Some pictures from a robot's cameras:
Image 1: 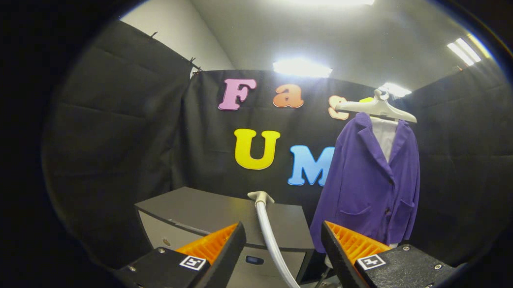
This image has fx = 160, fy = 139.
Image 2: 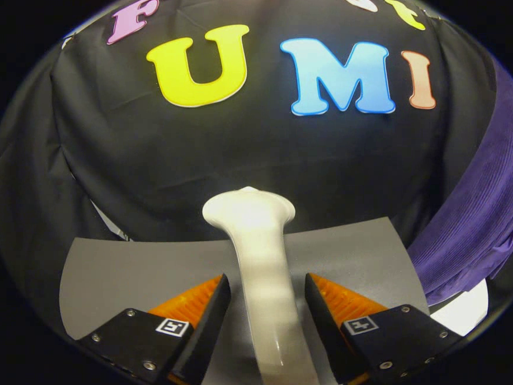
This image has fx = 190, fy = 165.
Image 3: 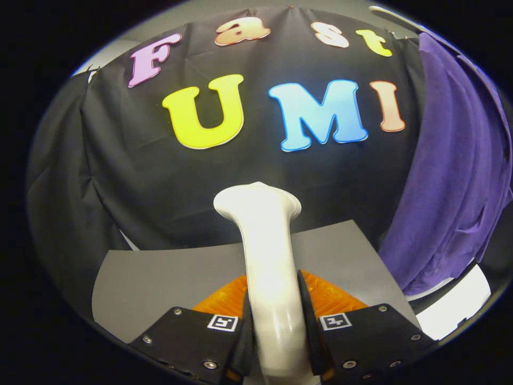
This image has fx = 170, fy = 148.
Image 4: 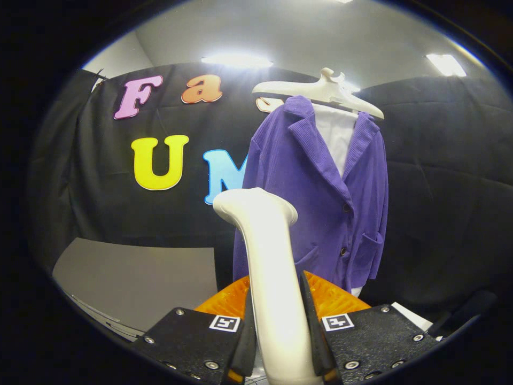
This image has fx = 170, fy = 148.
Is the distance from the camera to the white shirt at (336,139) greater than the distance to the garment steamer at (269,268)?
Yep.
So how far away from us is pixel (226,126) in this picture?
89 cm.
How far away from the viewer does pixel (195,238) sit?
93 cm.
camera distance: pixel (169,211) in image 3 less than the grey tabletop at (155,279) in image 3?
Nope.
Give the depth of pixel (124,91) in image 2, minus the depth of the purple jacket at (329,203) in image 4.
7 cm.
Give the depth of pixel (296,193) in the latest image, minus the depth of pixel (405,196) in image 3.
16 cm.
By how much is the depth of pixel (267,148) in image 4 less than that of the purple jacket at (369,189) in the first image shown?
9 cm.
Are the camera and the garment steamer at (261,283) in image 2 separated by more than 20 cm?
Nope.
